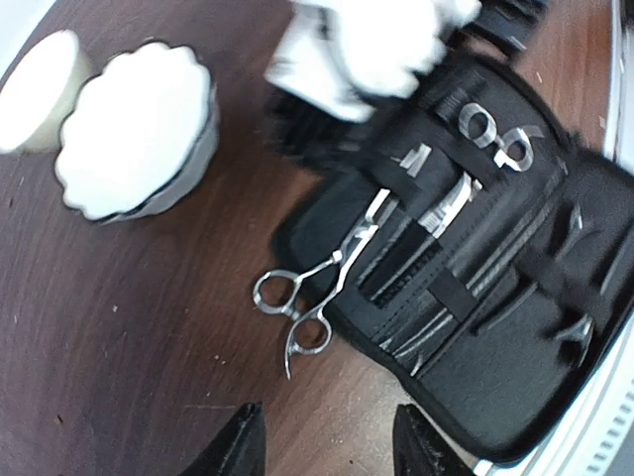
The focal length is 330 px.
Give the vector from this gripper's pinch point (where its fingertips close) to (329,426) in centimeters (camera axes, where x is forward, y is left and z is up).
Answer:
(10.4, -0.1, -6.4)

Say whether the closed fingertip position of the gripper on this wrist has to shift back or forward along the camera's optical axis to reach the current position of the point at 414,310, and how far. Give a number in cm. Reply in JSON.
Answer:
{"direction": "forward", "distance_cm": 9.9}

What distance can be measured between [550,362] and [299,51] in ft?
0.767

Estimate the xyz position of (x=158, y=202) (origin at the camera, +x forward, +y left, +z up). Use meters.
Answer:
(0.191, 0.106, 0.028)

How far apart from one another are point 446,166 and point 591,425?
0.229 m

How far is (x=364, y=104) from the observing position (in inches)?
3.97

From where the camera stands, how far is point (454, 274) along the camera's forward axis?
7.52 inches

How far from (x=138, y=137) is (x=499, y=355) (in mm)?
275

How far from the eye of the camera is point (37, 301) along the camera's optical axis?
23.0 centimetres

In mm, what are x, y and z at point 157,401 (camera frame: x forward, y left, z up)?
(209, 125, -114)

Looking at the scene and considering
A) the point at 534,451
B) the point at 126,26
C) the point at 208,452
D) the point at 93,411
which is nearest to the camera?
the point at 208,452

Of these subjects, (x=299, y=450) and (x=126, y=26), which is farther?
(x=126, y=26)

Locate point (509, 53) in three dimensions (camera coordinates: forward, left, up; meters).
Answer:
(0.105, -0.074, 0.079)

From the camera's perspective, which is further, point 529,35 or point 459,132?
point 459,132

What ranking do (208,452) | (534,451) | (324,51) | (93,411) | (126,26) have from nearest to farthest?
(208,452) < (324,51) < (534,451) < (93,411) < (126,26)

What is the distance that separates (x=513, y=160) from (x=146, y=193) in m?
0.237

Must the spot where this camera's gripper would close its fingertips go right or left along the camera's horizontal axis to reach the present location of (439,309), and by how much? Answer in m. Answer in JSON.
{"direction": "right", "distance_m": 0.067}

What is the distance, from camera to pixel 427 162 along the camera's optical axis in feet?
0.661

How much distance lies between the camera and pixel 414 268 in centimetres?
19.5

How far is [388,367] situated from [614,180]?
0.226 meters

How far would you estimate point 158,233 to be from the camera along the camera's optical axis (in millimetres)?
223

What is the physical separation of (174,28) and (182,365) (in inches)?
11.64

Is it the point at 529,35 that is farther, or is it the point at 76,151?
the point at 76,151

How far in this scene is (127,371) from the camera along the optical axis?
214mm

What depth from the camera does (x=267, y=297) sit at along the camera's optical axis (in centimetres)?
21.0

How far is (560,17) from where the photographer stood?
0.215 metres

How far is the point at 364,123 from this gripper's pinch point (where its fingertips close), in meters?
0.097
